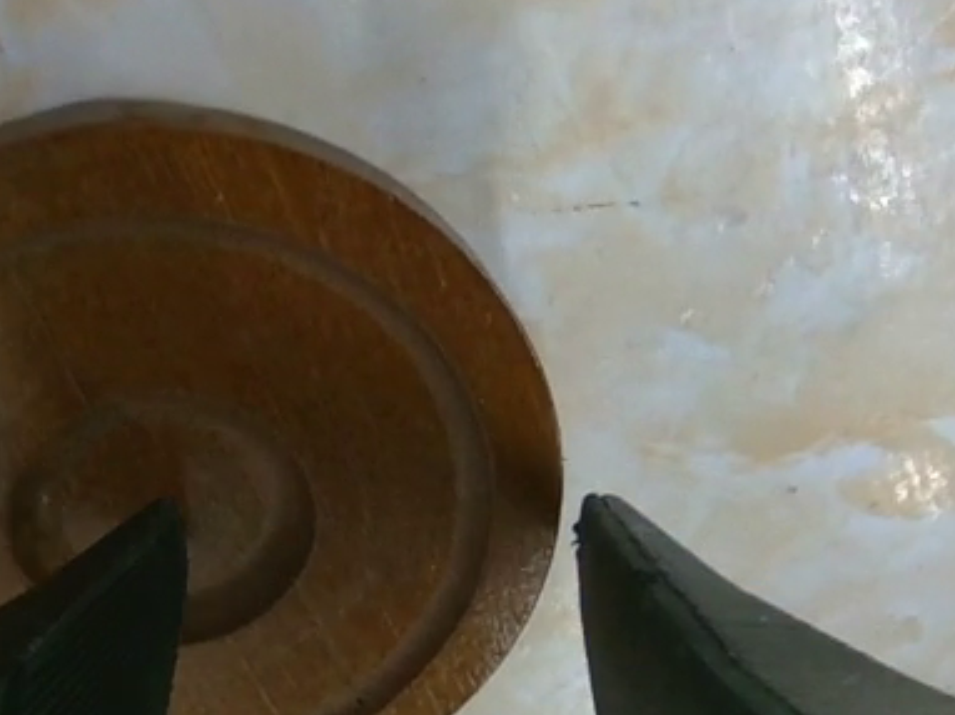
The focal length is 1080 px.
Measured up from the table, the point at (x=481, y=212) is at 0.000 m.
